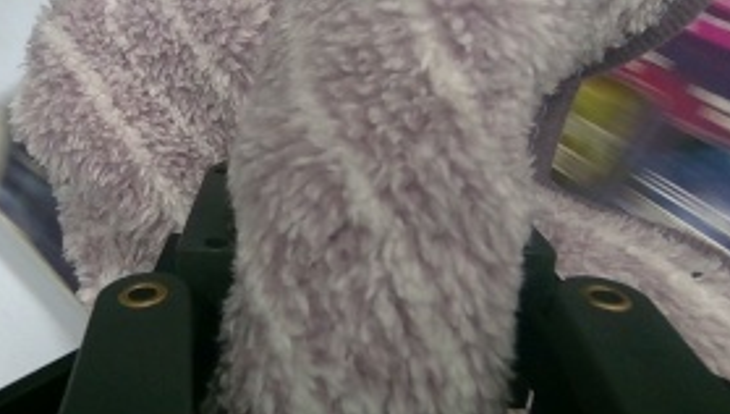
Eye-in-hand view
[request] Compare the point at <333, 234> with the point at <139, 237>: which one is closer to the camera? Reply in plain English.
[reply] The point at <333, 234> is closer.
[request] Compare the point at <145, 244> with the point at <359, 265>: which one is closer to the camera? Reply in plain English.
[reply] The point at <359, 265> is closer.
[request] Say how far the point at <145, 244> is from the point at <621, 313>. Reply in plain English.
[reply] 67 mm or so.
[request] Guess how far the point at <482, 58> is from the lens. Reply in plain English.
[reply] 75 mm.
